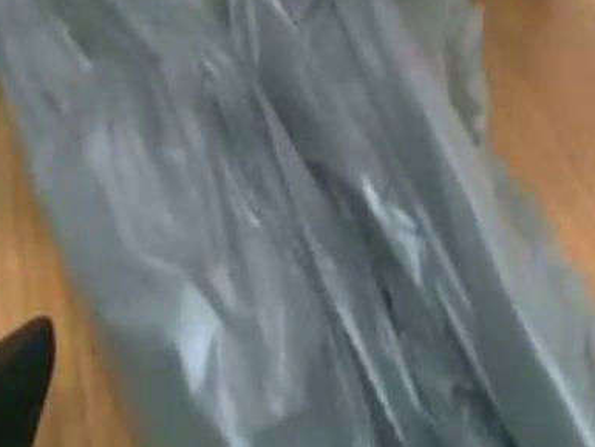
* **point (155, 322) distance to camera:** 4.9 inches.
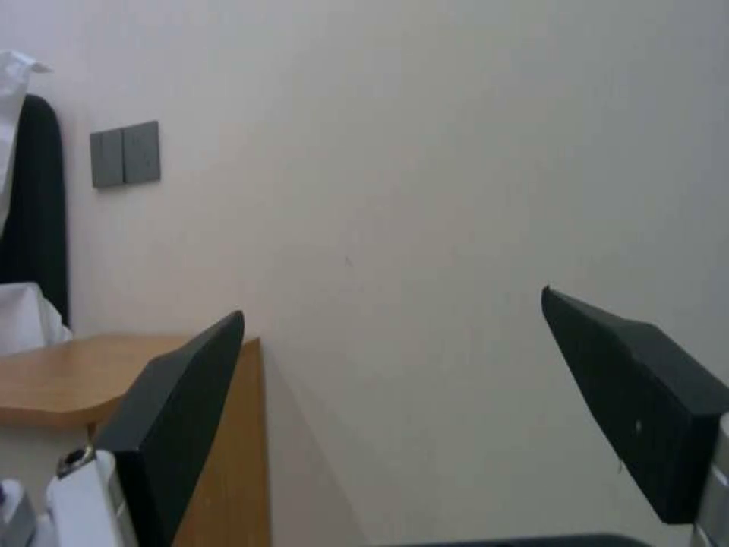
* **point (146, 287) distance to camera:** 29.8 inches.
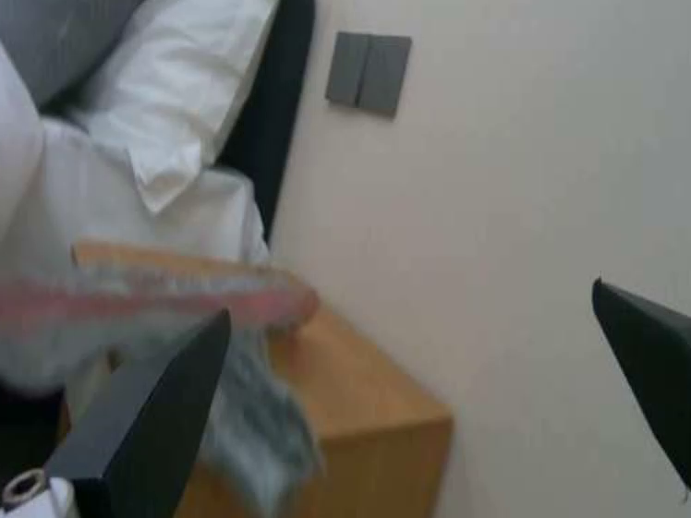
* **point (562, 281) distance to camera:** 17.4 inches.
